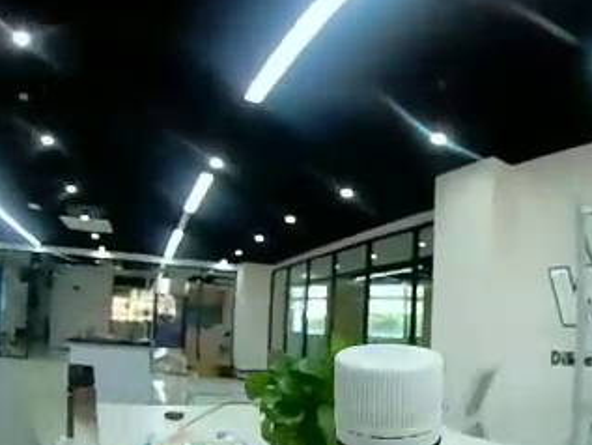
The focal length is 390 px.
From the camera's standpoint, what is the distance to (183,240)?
6876 millimetres

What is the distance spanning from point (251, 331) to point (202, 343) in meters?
0.882

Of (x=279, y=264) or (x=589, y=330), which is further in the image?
(x=279, y=264)

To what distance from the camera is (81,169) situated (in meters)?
4.543

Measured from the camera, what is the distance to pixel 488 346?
261.7 cm

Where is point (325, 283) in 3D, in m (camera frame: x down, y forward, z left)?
(0.997, 6.444, -0.490)

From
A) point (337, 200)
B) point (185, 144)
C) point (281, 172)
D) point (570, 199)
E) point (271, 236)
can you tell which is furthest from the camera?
point (271, 236)

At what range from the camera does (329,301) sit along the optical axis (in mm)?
6216

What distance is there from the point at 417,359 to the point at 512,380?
313.4 cm

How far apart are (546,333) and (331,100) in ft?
7.960

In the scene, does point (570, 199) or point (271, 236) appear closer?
point (570, 199)

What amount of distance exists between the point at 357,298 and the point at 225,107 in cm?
339.4

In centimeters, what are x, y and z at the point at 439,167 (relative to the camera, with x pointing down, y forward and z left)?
(-57.2, 366.7, -136.6)

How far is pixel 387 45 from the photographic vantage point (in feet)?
7.688

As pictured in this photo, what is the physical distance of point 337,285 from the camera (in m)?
6.132

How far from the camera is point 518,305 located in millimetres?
2648

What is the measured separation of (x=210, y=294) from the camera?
6.836 meters

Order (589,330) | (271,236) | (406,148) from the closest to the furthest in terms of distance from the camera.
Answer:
(589,330), (406,148), (271,236)

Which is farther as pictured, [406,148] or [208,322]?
[208,322]

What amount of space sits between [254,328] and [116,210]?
3125 millimetres

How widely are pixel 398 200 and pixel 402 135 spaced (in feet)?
4.683

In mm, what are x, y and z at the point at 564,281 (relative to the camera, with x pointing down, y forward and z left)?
(357, 2305, -1883)

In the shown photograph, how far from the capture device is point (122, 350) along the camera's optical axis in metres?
4.480
